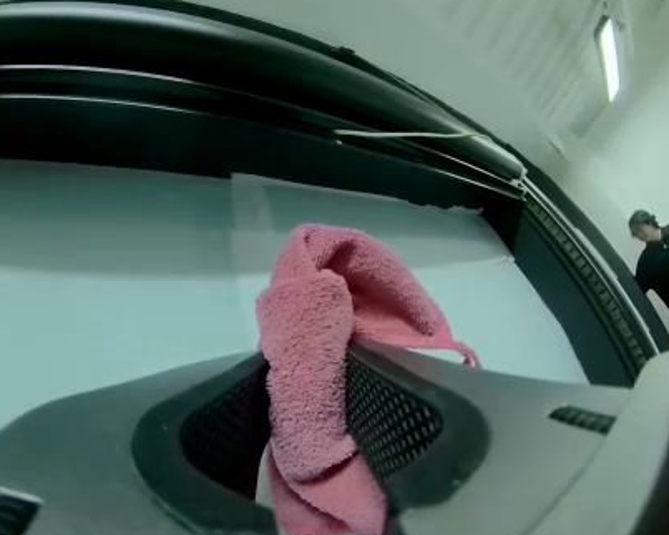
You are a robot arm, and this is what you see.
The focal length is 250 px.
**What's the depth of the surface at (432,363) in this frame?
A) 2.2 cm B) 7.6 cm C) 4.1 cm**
B)

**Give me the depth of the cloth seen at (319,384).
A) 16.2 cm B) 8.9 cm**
B)

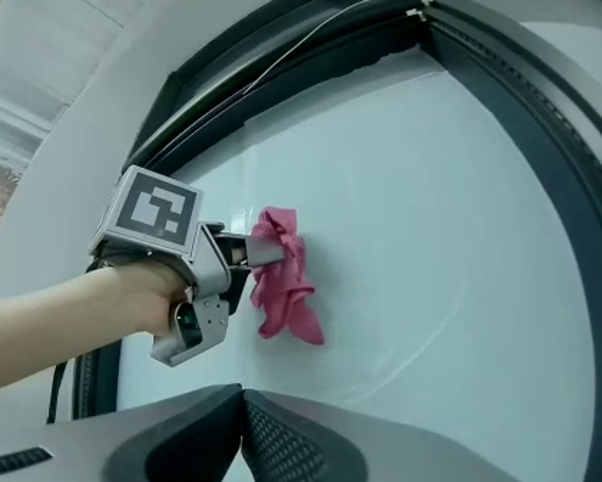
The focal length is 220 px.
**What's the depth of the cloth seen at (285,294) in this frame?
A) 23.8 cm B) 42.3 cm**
A)

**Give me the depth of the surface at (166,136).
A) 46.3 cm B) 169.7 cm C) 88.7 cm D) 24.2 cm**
A)

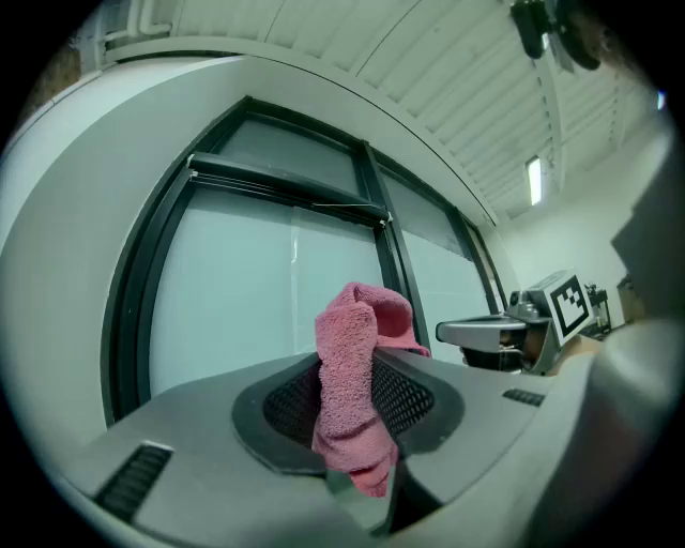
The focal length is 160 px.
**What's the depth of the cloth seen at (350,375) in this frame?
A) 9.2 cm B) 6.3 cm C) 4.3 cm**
A)

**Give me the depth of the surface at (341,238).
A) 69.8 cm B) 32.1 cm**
A)

